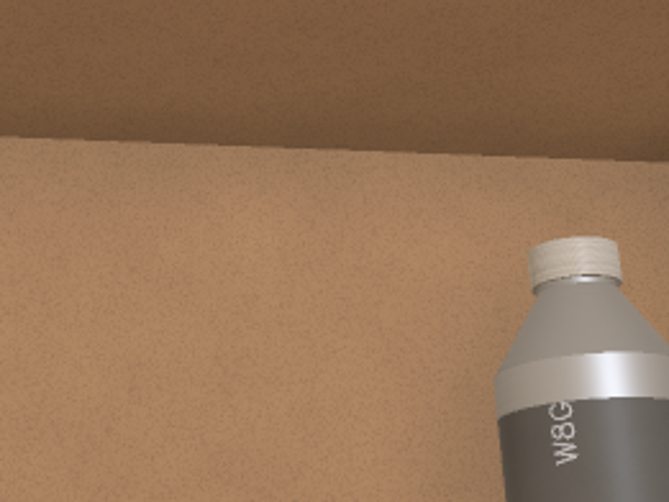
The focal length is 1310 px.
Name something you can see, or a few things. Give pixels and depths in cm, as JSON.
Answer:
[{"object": "bottle", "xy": [606, 493], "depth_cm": 40.5}]

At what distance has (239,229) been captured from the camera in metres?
0.464

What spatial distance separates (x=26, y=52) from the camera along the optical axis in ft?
1.285

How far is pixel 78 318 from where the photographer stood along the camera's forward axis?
44.0cm

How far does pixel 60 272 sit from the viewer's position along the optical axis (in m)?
0.443

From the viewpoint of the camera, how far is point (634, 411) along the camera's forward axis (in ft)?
1.352
